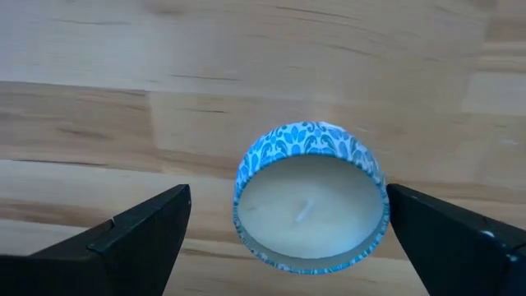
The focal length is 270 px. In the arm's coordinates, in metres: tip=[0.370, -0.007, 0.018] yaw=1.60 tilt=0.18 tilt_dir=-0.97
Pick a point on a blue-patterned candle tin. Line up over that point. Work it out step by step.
Blue-patterned candle tin: pixel (309, 138)
Going straight down, the gripper lands at: (293, 193)
Offset right in the picture ≈ 0.005 m
Offset up in the picture ≈ 0.025 m
Picture right, in the arm's axes = (cos(yaw), sin(yaw)) = (cos(1.60), sin(1.60)) = (-0.029, 1.000)
Picture up, in the arm's axes = (-sin(yaw), cos(yaw)) = (-1.000, -0.029)
Move = offset right * picture right + offset up * picture up = 0.005 * (-0.029, 1.000) + 0.025 * (-1.000, -0.029) = (-0.025, 0.004) m
New position = tip + move = (0.370, -0.007) + (-0.025, 0.004) = (0.345, -0.003) m
Length of the move = sqrt((-0.025)^2 + 0.004^2) = 0.025 m
Lined up before the move (within 0.02 m)? 0.025 >= 0.02, so no
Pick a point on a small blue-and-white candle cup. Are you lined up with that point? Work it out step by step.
Small blue-and-white candle cup: pixel (311, 201)
Going straight down, the gripper lands at: (293, 193)
Offset right in the picture ≈ 0.008 m
Offset up in the picture ≈ -0.003 m
Picture right, in the arm's axes = (cos(yaw), sin(yaw)) = (cos(1.60), sin(1.60)) = (-0.029, 1.000)
Picture up, in the arm's axes = (-sin(yaw), cos(yaw)) = (-1.000, -0.029)
Move = offset right * picture right + offset up * picture up = 0.008 * (-0.029, 1.000) + (-0.003) * (-1.000, -0.029) = (0.003, 0.008) m
New position = tip + move = (0.370, -0.007) + (0.003, 0.008) = (0.373, 0.001) m
Length of the move = sqrt(0.003^2 + 0.008^2) = 0.009 m
Lined up (within 0.02 m)? 0.009 < 0.02, so yes
